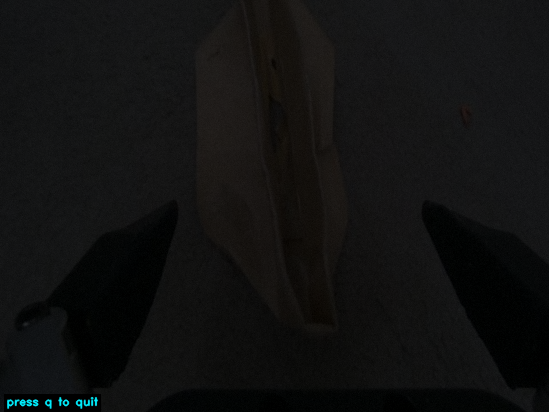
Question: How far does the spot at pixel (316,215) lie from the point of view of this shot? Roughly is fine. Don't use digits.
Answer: Fourteen centimetres

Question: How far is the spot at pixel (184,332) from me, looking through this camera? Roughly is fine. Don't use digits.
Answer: Fifteen centimetres

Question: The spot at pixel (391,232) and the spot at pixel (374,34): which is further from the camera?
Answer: The spot at pixel (374,34)

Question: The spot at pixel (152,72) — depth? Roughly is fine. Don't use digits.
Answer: Eighteen centimetres

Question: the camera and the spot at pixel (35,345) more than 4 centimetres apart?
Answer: Yep

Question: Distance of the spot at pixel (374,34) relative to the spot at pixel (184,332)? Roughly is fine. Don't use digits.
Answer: Twenty-three centimetres

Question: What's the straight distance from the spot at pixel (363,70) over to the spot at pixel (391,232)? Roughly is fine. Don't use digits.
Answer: Eleven centimetres

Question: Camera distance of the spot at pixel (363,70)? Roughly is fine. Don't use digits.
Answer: Twenty-three centimetres

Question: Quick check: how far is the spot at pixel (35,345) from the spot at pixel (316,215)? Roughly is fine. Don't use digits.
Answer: Eleven centimetres

